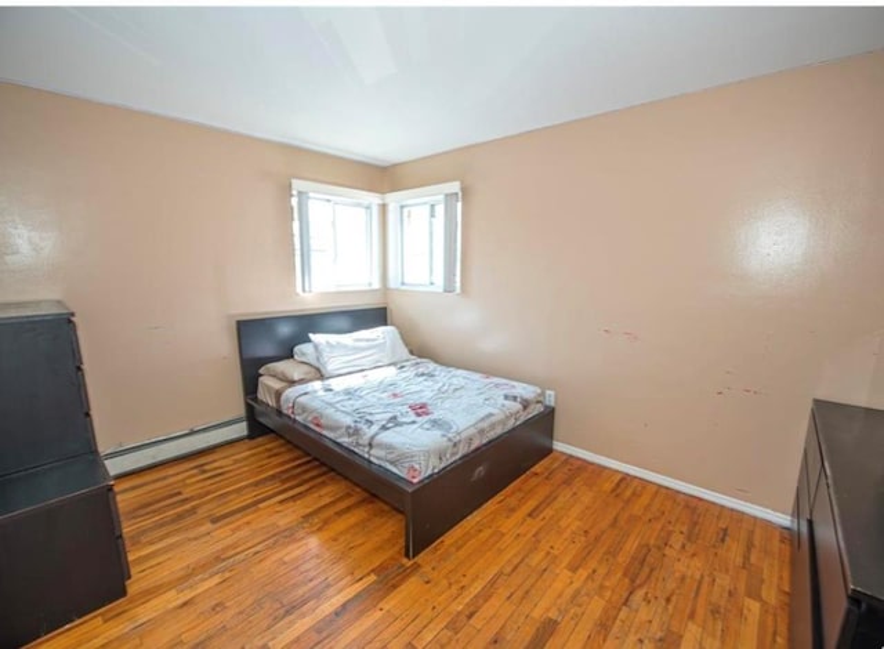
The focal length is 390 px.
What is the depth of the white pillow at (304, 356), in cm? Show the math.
Edges: (292, 354), (316, 354)
True size ≈ 19.8 cm
Size in the image = 316 − 292 = 24 px
Distance from the camera = focal length × true size ÷ size in the image = 390 × 19.8 ÷ 24 = 321.8 cm
